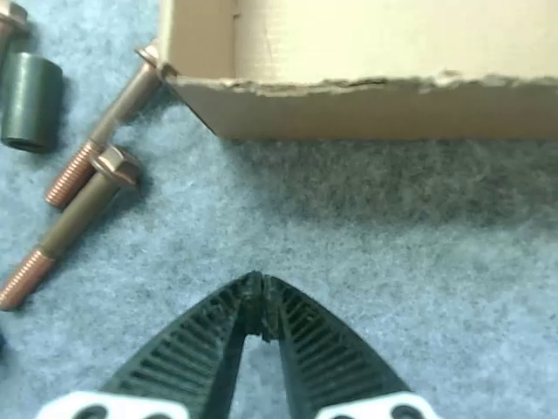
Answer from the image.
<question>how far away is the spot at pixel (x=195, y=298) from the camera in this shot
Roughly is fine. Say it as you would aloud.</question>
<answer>Fourteen centimetres.</answer>
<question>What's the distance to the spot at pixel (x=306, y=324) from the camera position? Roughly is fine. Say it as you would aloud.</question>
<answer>Ten centimetres.</answer>
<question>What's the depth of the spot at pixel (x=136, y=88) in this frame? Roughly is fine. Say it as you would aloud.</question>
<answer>Fourteen centimetres.</answer>
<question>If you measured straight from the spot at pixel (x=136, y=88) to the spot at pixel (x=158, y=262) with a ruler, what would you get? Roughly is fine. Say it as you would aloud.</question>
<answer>Six centimetres.</answer>
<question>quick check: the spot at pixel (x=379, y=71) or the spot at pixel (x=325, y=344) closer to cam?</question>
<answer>The spot at pixel (x=325, y=344).</answer>
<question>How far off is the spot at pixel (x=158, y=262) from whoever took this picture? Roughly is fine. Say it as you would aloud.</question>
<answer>Fourteen centimetres.</answer>
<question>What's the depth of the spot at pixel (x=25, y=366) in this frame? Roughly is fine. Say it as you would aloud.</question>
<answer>Fifteen centimetres.</answer>
